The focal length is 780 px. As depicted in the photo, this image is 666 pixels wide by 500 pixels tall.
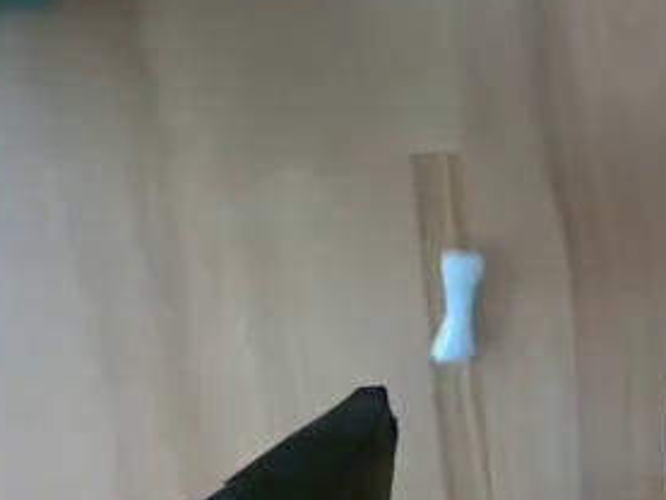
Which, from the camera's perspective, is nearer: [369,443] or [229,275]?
[369,443]

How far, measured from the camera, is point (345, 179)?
0.552 ft

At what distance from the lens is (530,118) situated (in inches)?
6.27

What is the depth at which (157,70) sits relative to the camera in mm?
171

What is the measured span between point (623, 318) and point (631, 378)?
0.047 ft

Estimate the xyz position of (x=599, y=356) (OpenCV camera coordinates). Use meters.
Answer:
(0.060, 0.024, 0.166)

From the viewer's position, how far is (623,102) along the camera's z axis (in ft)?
0.509

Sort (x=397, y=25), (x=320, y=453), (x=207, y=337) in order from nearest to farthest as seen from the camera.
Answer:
(x=320, y=453) < (x=397, y=25) < (x=207, y=337)

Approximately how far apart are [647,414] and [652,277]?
3.2 centimetres

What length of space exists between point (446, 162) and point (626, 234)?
42mm

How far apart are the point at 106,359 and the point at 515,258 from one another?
0.095m

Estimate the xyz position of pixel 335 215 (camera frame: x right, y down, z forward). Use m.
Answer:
(0.001, -0.007, 0.170)

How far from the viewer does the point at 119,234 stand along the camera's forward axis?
0.180m

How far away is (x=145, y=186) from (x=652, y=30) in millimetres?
111

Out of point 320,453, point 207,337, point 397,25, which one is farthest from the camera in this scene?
point 207,337

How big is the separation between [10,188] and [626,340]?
13.7 cm

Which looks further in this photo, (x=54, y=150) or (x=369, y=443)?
(x=54, y=150)

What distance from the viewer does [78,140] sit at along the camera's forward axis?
0.580ft

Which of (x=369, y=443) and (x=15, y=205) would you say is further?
(x=15, y=205)

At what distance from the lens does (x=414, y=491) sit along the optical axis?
18.0 centimetres

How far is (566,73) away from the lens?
15.6cm

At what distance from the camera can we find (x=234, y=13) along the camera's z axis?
6.52 inches

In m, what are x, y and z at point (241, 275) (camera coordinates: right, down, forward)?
(-0.019, 0.006, 0.177)
